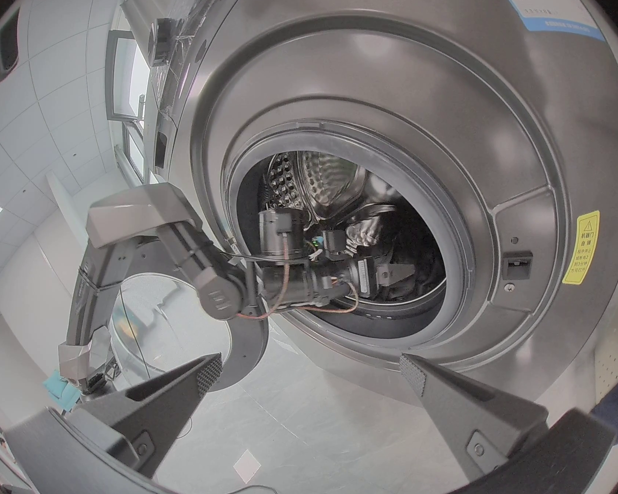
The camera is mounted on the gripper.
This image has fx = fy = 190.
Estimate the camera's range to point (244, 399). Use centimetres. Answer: approximately 61.7 centimetres
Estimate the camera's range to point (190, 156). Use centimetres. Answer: approximately 22.3 centimetres
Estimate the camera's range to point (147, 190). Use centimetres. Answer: approximately 17.7 centimetres
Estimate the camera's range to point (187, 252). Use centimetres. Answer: approximately 19.3 centimetres
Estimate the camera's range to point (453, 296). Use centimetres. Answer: approximately 13.6 centimetres
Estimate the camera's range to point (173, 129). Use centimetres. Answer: approximately 20.2 centimetres
